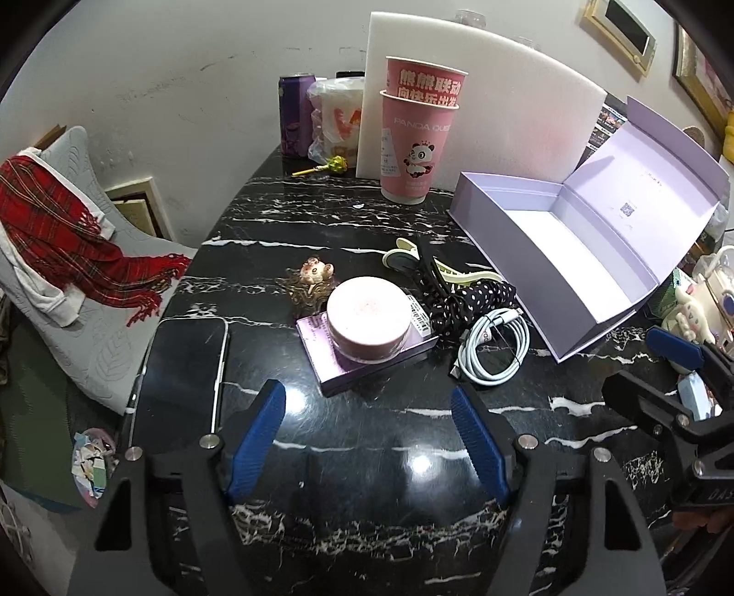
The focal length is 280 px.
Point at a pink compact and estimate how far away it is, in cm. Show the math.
Pixel: (368, 311)
Opposite edges: (368, 277), (368, 363)
Size in the image = 363 - 277 = 86 px
Actual size ≈ 5.3 cm
Distance from the camera = focal length * actual size / size in the image = 280 * 5.3 / 86 = 17.3 cm
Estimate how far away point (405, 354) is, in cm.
19.1
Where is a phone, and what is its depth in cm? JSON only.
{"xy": [177, 408], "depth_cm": 15.0}
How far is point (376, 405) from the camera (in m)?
0.18
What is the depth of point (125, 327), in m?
0.47
